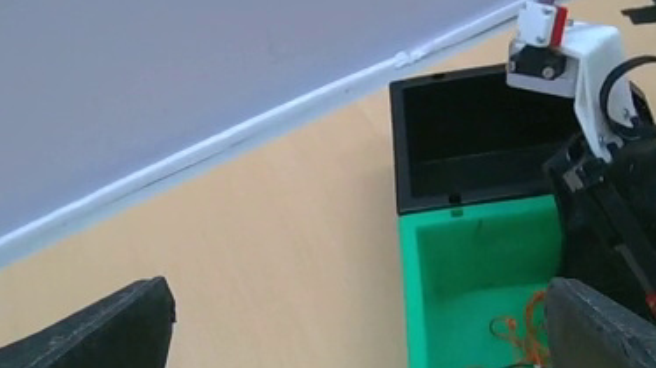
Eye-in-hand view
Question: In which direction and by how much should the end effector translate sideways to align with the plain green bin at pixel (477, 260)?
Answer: right 6.3 cm

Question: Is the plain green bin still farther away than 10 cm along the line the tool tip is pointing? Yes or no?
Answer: yes

